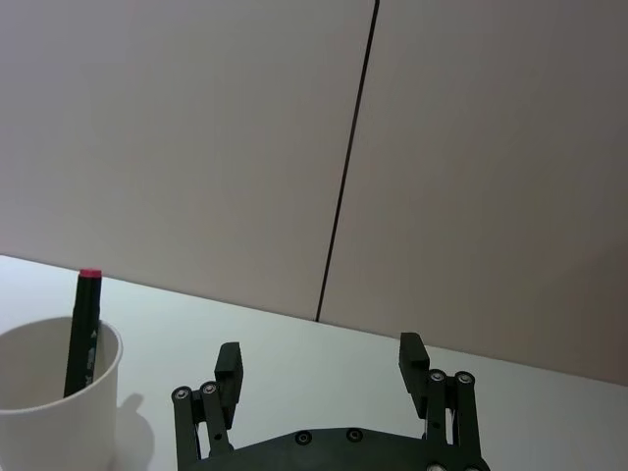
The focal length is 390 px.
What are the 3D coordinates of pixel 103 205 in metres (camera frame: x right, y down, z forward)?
(-0.262, -0.038, 0.483)

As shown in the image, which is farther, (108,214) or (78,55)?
(108,214)

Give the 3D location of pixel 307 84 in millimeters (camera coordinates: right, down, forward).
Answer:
(-5, -152, 386)

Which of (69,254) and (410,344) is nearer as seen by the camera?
(410,344)

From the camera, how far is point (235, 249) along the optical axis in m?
0.480

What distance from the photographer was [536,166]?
1.262ft

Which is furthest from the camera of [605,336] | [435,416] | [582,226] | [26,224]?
[26,224]

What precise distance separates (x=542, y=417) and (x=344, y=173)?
34.8cm

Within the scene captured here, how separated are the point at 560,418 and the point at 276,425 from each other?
31.8 centimetres

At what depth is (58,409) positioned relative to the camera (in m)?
0.221

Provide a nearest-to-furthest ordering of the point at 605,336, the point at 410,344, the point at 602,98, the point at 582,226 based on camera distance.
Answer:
the point at 410,344 → the point at 602,98 → the point at 582,226 → the point at 605,336

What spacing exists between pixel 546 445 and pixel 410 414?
0.141 m

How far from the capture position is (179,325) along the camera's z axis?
466mm

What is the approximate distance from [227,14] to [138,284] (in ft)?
1.158

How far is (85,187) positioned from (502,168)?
482 millimetres

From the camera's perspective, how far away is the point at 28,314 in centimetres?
44.2

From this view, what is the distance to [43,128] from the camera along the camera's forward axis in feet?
1.476

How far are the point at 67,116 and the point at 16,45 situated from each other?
82 mm

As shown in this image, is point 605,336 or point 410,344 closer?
point 410,344

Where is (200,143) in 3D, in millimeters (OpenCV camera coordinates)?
(-124, -103, 430)

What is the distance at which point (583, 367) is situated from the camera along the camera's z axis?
47.7 cm

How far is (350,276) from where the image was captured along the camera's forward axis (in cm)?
47.2

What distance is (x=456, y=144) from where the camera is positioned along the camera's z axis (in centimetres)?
38.8
